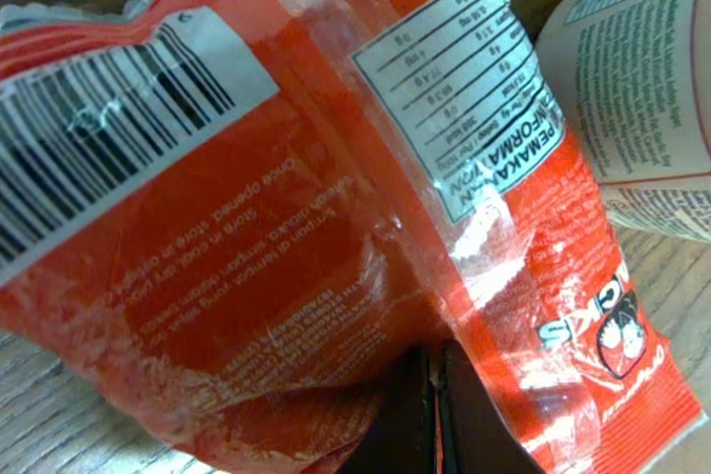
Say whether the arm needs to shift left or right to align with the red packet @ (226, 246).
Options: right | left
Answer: left
